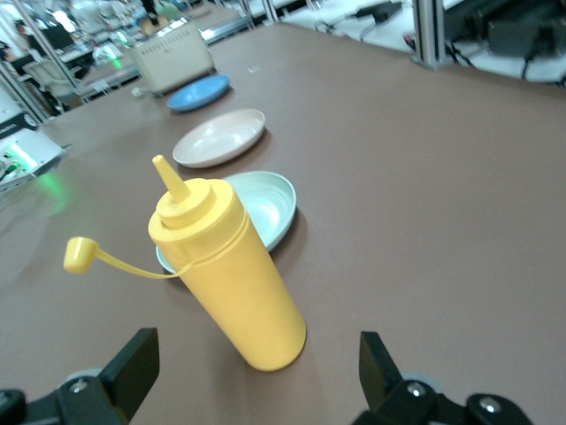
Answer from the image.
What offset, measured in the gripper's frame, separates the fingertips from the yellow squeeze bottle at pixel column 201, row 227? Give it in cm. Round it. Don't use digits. Three centimetres to the left; five centimetres up; three centimetres forward.
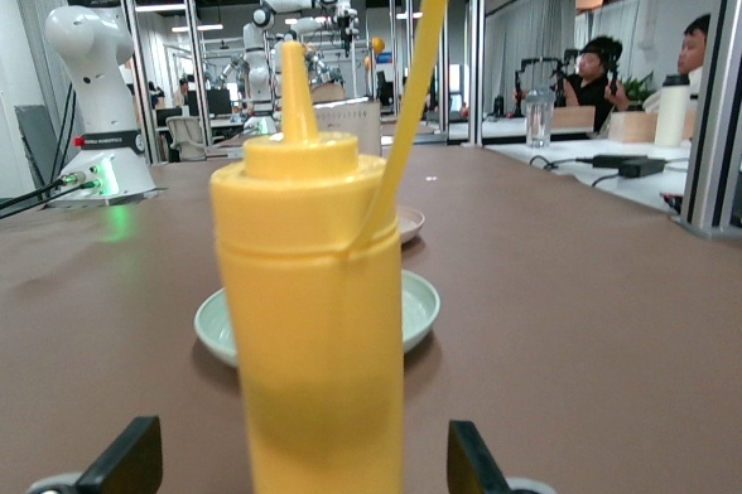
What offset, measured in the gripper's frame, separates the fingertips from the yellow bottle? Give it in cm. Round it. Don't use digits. Zero centimetres to the right; five centimetres up; one centimetre back.
